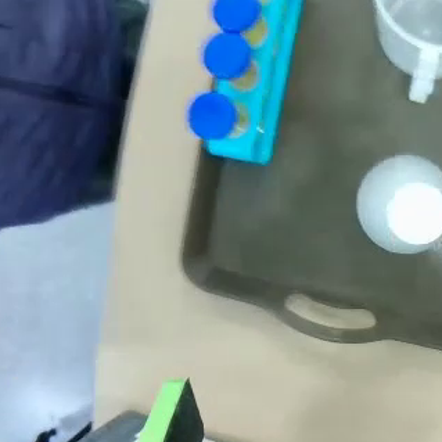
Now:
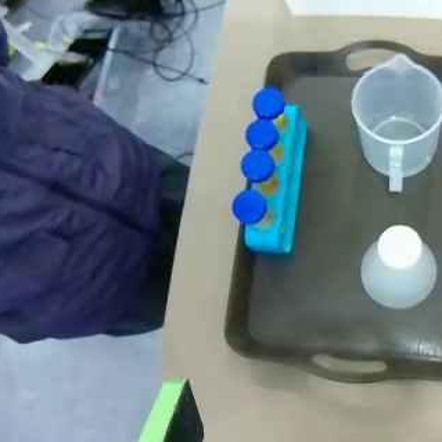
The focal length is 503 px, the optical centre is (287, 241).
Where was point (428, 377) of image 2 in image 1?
[424, 344]
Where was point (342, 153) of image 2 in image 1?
[350, 33]
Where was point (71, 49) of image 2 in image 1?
out of view
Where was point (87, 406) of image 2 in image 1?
[55, 254]
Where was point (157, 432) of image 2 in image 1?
on the gripper
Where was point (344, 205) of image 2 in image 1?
[344, 106]
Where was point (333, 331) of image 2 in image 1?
[314, 268]
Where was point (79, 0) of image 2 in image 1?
out of view
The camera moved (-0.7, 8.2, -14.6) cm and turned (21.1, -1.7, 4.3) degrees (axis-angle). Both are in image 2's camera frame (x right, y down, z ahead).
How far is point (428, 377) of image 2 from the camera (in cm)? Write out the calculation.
Same point in image 1: (424, 344)
Lens distortion: too large to triangulate
Depth by eye ≈ 51.1 cm
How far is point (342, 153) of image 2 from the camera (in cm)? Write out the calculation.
Same point in image 1: (350, 33)
Lens distortion: too large to triangulate
Depth by eye ≈ 60.9 cm
